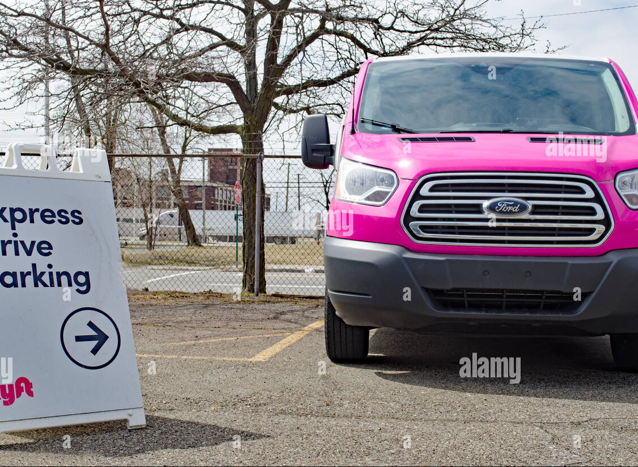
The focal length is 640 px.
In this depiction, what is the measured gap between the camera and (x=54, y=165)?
339 cm

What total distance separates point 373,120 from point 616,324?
2.15m

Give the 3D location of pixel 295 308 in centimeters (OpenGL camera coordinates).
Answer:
(-32, -101, -860)

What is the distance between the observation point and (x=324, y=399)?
3744 mm

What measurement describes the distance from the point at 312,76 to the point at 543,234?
22.1 ft

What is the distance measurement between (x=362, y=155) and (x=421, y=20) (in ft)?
19.6

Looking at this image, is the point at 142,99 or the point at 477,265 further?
the point at 142,99

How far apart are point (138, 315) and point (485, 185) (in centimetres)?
516

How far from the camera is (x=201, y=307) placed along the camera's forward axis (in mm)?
8528

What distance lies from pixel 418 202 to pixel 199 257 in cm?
1707

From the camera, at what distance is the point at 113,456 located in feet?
9.05

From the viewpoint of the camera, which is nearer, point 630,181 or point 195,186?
point 630,181

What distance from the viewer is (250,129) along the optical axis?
32.8 feet

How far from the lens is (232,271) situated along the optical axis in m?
15.5

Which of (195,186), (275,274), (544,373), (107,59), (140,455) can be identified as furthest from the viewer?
(195,186)

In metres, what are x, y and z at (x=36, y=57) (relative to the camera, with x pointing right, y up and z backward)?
(-3.65, 2.27, -8.30)

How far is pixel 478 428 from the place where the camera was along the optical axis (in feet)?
10.5

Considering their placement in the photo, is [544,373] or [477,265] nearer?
[477,265]

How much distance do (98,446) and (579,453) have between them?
2165 mm

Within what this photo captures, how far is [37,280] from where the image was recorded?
10.3ft

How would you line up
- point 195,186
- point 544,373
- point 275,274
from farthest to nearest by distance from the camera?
point 195,186 → point 275,274 → point 544,373

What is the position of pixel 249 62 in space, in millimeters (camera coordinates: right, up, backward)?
(-1037, 2537, -9534)

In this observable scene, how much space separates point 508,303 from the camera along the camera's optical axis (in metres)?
3.93
